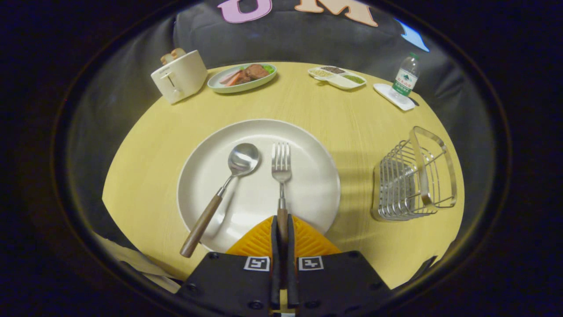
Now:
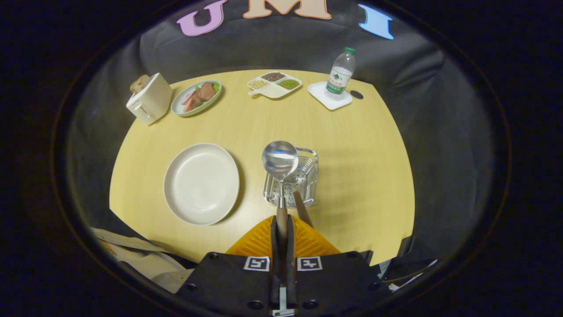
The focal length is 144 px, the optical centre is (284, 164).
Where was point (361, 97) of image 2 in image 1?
[417, 104]
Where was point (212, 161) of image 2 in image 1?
[274, 150]
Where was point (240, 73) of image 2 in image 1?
[291, 64]
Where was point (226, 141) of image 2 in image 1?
[295, 126]
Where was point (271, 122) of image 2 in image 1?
[350, 111]
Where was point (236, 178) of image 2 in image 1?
[328, 179]
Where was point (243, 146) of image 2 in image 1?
[323, 134]
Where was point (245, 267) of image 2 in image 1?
on the gripper
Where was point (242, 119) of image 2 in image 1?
[312, 103]
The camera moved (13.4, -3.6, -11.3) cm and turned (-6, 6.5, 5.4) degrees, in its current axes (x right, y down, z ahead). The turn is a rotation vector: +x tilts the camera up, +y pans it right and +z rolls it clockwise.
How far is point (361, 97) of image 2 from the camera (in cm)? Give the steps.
In image 1: (417, 104)
Lens distortion: too large to triangulate
Depth by eye ≈ 43.8 cm
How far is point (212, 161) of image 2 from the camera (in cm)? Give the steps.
In image 1: (274, 150)
Lens distortion: too large to triangulate
Depth by eye ≈ 31.8 cm
